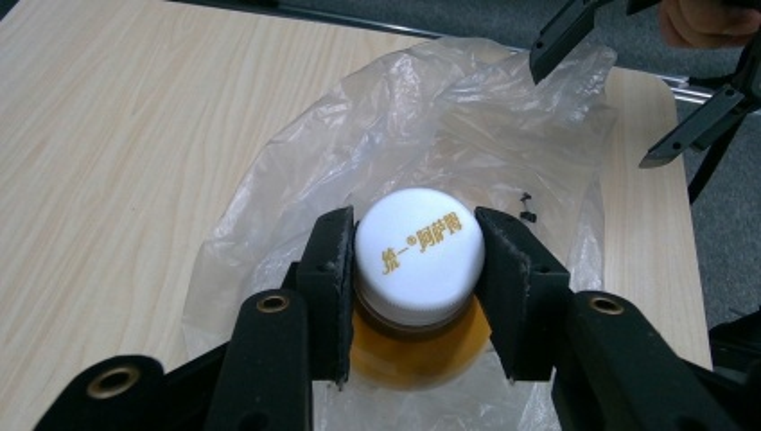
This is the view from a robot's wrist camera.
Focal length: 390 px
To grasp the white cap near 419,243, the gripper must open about 3.0 centimeters.
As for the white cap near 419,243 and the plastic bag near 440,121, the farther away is the plastic bag.
